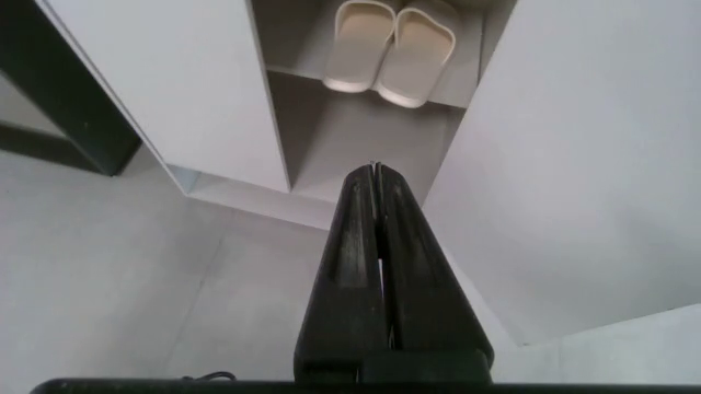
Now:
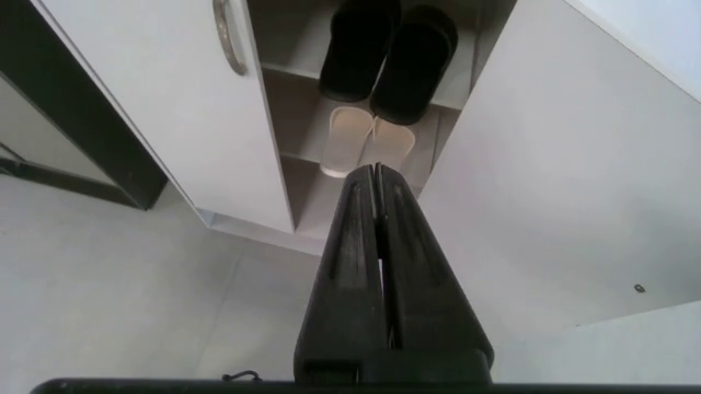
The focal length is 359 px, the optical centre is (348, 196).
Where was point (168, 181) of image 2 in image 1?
[141, 145]
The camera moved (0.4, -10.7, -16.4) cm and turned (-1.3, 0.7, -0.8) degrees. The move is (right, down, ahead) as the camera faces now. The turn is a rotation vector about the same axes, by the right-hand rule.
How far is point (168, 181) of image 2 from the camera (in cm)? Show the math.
Same point in image 1: (141, 145)
Lens distortion: small
Without the rotation = (141, 145) rotated by (1.3, -0.7, 0.8) degrees = (135, 133)
Parallax in y = 133 - 181 = -48 px
Pixels from centre = 133 - 196 = -63 px
Depth = (focal length * move down - pixels from centre * move ahead) / parallax = (359 * (-10.7) - (-63) * (-16.4)) / (-48) = (-3841.3 - 1033.2) / (-48) = -4874.5 / (-48) = 101.6 cm
